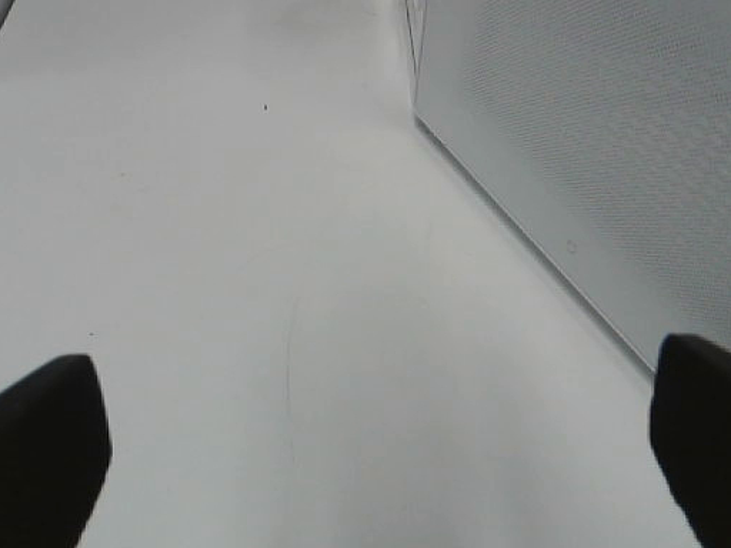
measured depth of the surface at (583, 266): 42.4 cm
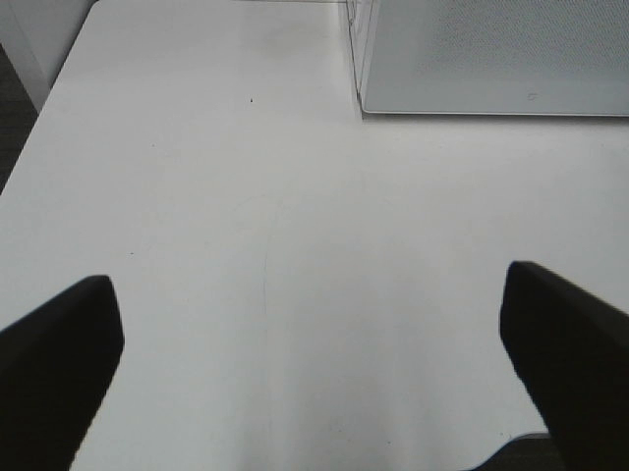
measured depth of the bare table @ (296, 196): 46.8 cm
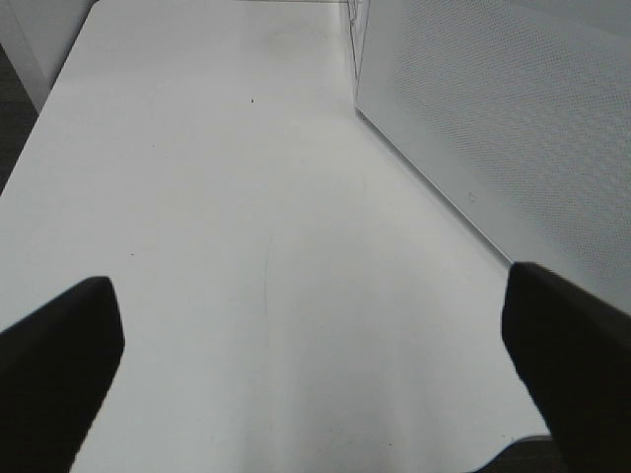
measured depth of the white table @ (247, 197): 46.5 cm
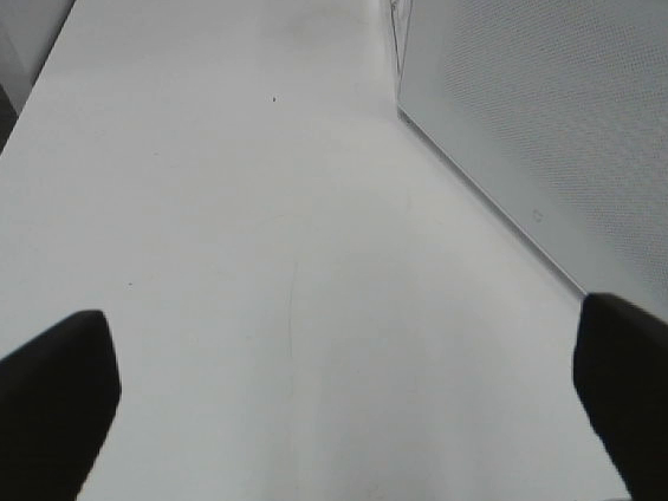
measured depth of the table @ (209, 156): 50.5 cm
